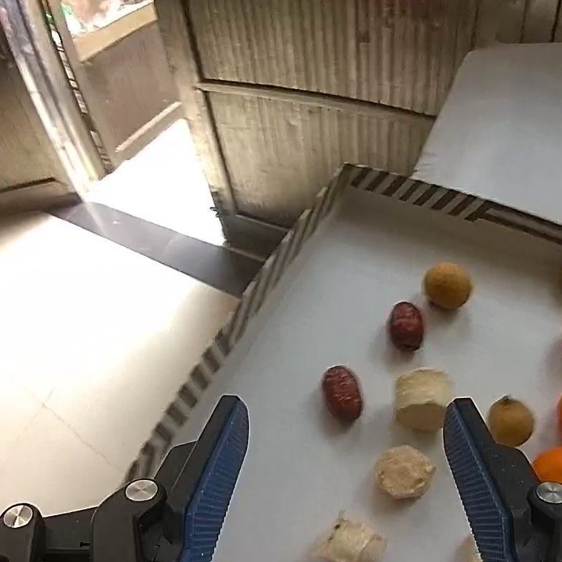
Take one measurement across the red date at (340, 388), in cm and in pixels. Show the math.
Actual size ≈ 2.9 cm
Edge pixels: (335, 366), (349, 422)
Size in pixels = √((349 - 335)² + (422 - 366)²) = 58 px
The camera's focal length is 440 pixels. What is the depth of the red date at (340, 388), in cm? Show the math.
Depth = focal length × actual size / size in pixels = 440 × 2.9 / 58 = 22.0 cm
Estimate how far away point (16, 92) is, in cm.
114.0
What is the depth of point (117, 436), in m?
1.023
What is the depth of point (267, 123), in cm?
94.1
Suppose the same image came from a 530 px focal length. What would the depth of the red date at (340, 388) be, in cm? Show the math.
Depth = focal length × actual size / size in pixels = 530 × 2.9 / 58 = 26.5 cm
